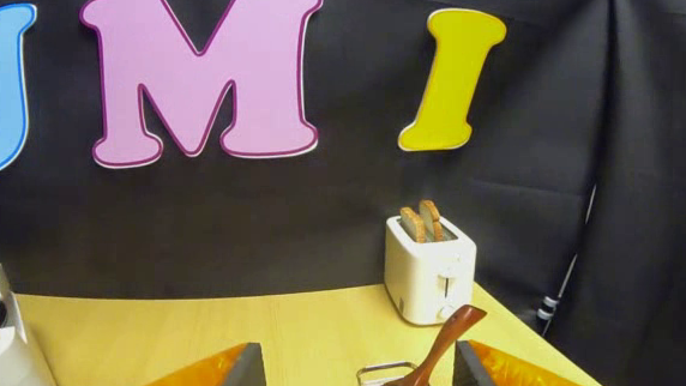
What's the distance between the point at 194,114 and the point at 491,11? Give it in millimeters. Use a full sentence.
The direct distance between the point at 194,114 and the point at 491,11 works out to 554 mm.
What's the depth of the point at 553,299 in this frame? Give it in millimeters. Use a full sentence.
In camera coordinates, the point at 553,299 has a depth of 795 mm.
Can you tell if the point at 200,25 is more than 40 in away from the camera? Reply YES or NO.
NO
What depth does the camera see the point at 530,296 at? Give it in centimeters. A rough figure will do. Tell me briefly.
The point at 530,296 sits 82 cm from the camera.
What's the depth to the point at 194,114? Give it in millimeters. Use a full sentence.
The distance from the camera to the point at 194,114 is 527 mm.
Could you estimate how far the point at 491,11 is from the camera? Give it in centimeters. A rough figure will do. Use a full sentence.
Along the camera's viewing axis, the point at 491,11 is 60 cm out.
